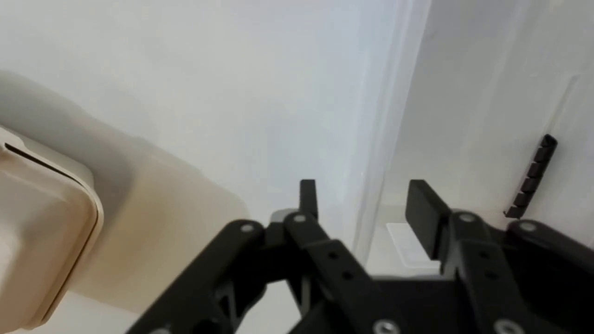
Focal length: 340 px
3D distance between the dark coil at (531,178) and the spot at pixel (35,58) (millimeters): 360
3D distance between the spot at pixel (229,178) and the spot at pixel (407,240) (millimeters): 143
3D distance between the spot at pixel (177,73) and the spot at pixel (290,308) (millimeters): 236
